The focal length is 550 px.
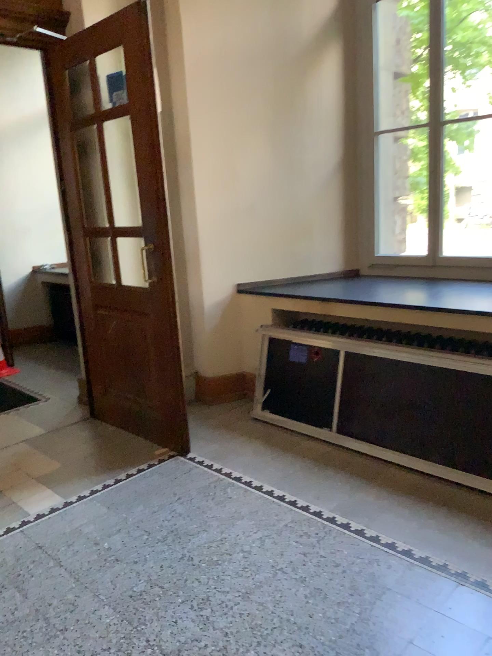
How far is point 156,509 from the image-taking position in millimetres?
2824

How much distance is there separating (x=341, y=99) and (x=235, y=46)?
0.93 m

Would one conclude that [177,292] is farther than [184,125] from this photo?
Yes

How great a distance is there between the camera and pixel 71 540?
8.51ft

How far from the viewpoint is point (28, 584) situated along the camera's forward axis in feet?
7.61

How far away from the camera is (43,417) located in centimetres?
418

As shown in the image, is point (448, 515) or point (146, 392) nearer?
point (448, 515)

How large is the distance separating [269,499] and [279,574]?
1.93ft

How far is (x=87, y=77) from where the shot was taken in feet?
11.2

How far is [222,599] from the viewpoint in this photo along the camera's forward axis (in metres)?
2.15

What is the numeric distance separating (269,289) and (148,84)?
170 centimetres

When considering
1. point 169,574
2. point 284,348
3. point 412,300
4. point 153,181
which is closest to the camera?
point 169,574

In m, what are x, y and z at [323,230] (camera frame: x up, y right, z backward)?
(0.73, 0.63, -4.45)

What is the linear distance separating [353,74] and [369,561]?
11.6ft

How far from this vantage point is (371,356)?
337 cm

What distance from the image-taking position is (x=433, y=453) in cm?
308

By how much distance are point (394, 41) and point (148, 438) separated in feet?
11.6

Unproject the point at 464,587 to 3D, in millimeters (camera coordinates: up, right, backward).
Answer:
(-1048, 862, -2154)

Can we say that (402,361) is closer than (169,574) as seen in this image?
No

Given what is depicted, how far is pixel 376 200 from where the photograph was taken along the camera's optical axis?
14.4ft

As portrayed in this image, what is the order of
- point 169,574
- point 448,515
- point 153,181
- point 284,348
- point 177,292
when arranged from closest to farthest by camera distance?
point 169,574, point 448,515, point 153,181, point 284,348, point 177,292

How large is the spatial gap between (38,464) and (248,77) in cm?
304

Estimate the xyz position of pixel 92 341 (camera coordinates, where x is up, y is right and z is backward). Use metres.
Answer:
(-0.15, -1.13, -4.06)
